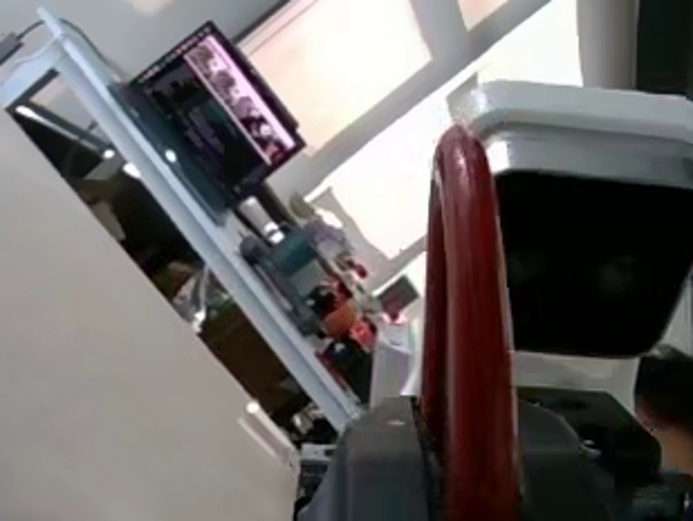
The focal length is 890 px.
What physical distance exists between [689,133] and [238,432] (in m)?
0.46

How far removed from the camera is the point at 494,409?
0.220ft

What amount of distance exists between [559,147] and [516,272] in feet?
0.08

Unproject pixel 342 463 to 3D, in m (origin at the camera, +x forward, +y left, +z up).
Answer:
(0.072, 0.000, -0.017)

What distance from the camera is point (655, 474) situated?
18.8cm

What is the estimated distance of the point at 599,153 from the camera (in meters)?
0.15

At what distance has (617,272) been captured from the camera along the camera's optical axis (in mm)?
156

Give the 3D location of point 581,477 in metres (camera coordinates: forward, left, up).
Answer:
(0.071, -0.019, -0.018)

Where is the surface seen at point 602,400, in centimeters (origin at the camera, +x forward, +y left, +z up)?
(18.7, -5.5, -3.0)

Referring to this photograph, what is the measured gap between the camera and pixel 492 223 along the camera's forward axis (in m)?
0.07

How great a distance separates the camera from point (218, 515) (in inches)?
17.02

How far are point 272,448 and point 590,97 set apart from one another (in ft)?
1.60

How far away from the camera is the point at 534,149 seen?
0.15m

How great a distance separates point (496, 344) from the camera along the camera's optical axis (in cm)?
6.9

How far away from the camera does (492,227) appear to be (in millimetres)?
73
